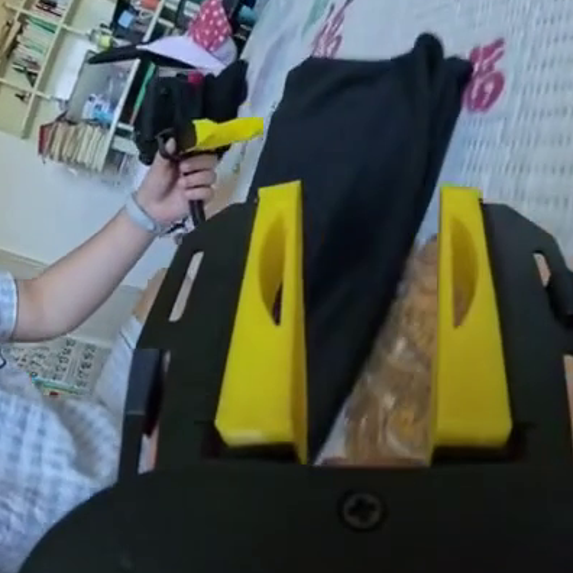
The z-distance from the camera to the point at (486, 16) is 17.4 centimetres.
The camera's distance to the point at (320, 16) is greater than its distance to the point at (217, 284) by 34.7 centimetres.
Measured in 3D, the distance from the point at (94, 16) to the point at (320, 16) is 270.7 centimetres.
